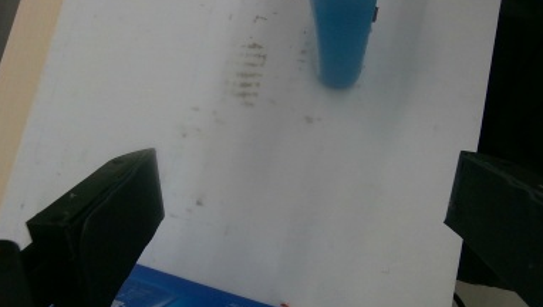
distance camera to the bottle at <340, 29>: 20.4 centimetres.
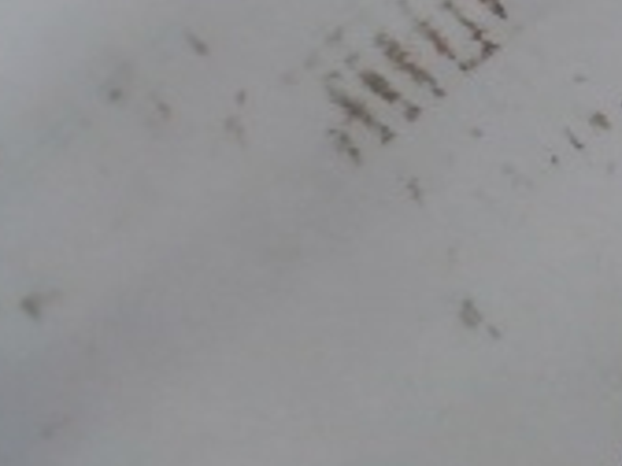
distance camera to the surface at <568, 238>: 27.5 centimetres.
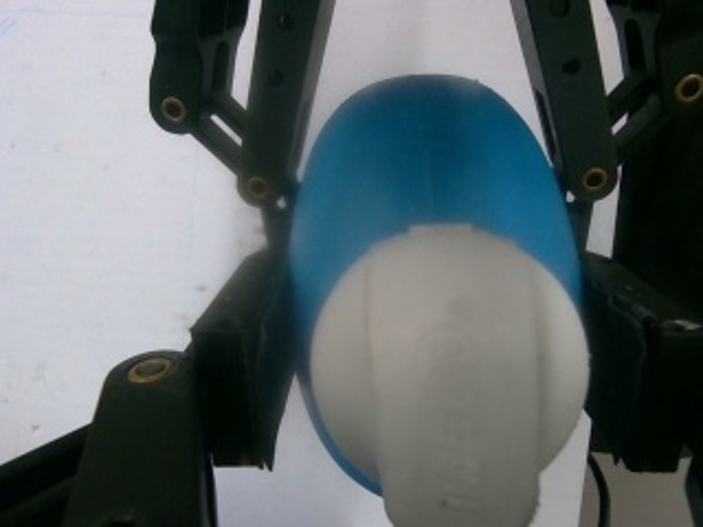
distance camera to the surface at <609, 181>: 9.6 centimetres.
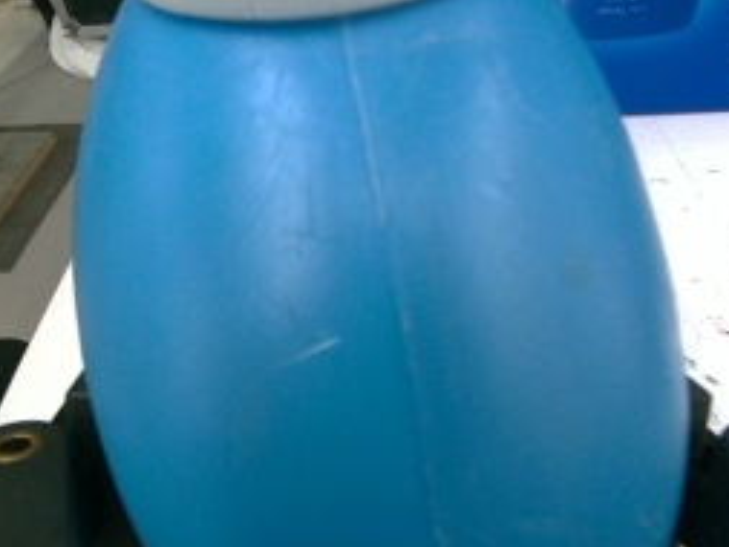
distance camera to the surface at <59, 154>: 156.1 centimetres.
